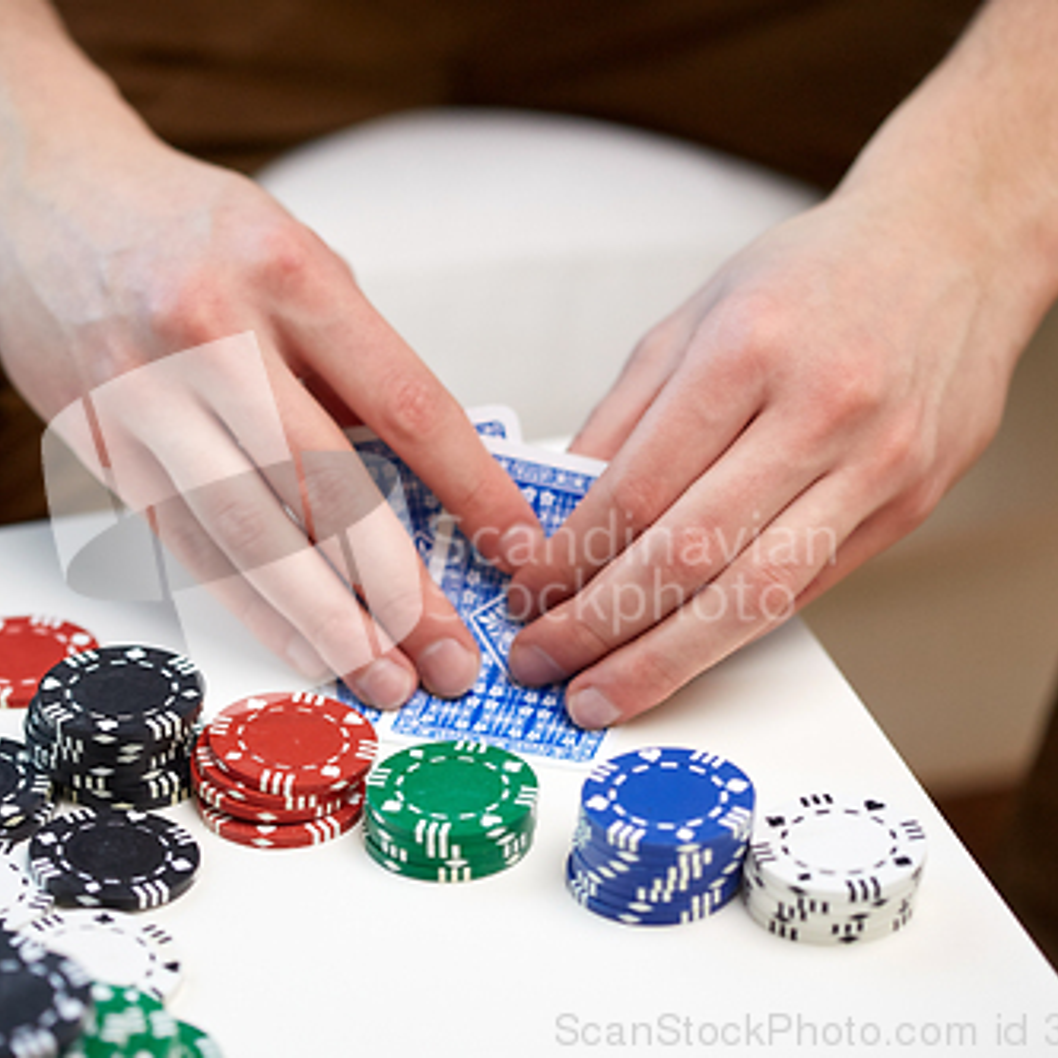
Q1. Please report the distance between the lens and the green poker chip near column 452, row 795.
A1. 55 centimetres.

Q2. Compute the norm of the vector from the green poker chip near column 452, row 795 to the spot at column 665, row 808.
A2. 5 centimetres.

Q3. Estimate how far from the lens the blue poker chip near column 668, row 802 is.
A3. 53 centimetres.

